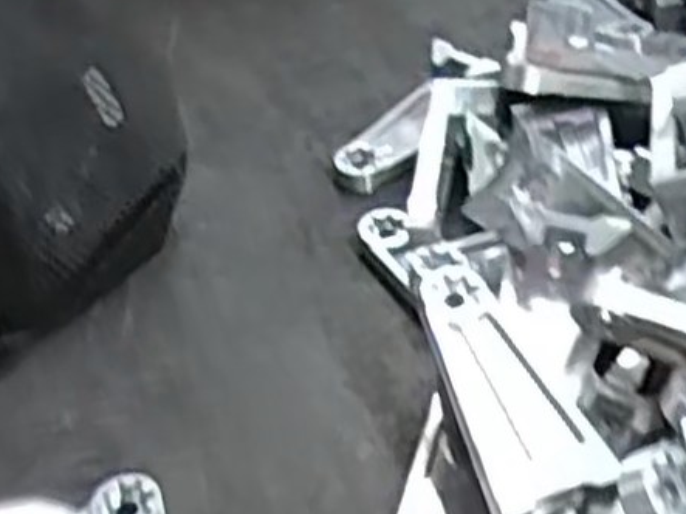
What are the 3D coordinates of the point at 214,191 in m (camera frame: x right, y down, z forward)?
(-0.063, -0.032, 0.547)

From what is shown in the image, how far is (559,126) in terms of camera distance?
0.513 metres

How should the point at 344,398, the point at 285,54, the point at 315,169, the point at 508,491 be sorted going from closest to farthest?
the point at 508,491
the point at 344,398
the point at 315,169
the point at 285,54

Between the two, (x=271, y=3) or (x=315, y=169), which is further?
(x=271, y=3)

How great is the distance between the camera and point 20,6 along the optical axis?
0.499 metres

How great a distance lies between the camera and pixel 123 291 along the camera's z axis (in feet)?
1.613

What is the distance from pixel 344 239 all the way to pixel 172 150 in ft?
0.288

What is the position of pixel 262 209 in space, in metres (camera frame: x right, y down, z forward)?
(-0.038, -0.023, 0.531)

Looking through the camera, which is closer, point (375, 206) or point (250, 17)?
point (375, 206)

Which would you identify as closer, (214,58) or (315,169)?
(315,169)

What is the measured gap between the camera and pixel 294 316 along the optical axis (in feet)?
1.569

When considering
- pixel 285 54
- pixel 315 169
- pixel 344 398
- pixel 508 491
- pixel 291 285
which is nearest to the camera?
pixel 508 491

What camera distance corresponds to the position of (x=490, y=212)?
0.443m

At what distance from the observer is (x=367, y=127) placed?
1.811ft

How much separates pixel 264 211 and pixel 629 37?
0.219 m

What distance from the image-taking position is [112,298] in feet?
1.601

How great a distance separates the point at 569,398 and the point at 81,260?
8.00 inches

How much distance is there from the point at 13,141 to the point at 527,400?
0.225m

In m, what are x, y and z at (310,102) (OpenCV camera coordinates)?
(-0.018, -0.083, 0.596)

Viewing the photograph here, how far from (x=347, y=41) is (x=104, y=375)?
267 millimetres

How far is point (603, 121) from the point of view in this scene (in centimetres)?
50.7

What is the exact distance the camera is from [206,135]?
1.898 ft

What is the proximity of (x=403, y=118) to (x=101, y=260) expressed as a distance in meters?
0.172
